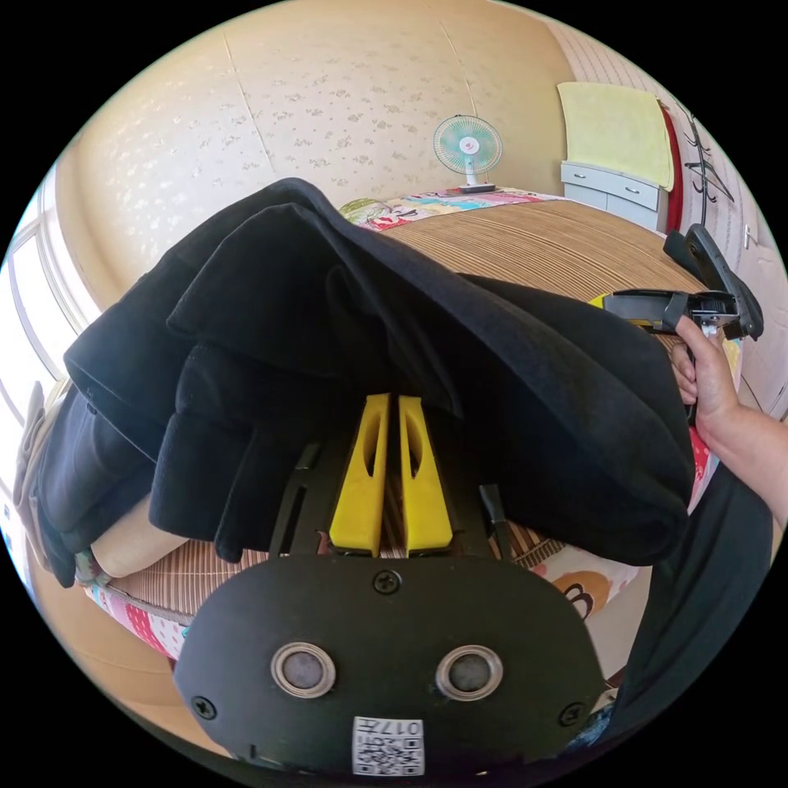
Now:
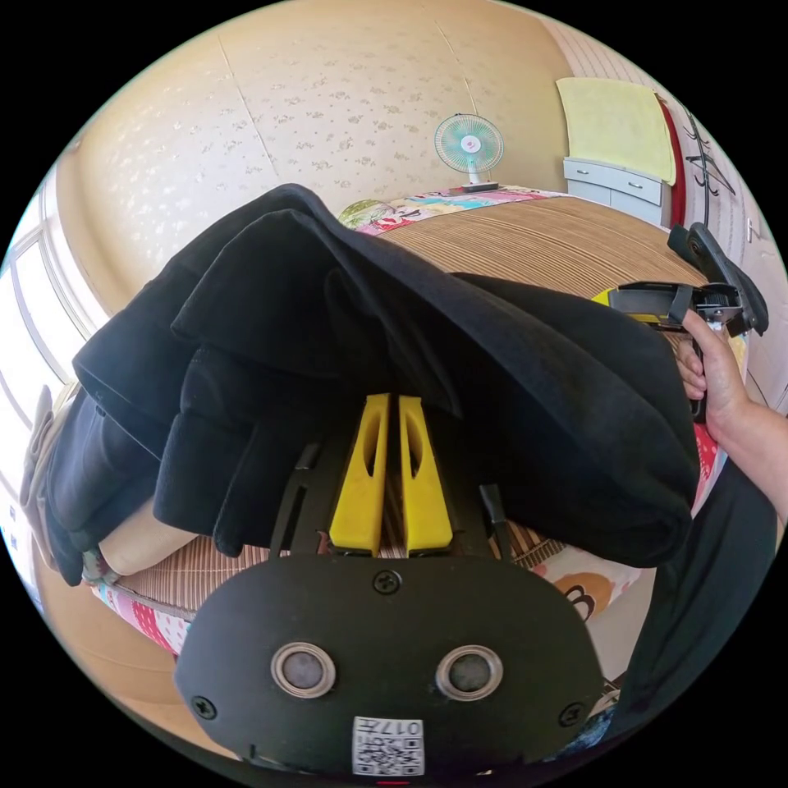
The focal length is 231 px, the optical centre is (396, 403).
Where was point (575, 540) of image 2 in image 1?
[575, 540]
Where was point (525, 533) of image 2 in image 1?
[525, 533]
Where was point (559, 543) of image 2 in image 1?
[558, 543]
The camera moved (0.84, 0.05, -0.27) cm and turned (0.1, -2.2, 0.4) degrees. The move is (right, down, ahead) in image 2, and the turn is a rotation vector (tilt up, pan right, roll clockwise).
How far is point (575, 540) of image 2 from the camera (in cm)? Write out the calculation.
Match in image 1: (575, 540)
Lens distortion: too large to triangulate
Depth by eye ≈ 14.1 cm
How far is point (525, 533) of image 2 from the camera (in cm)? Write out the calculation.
Match in image 1: (525, 533)
Lens distortion: too large to triangulate
Depth by eye ≈ 16.7 cm
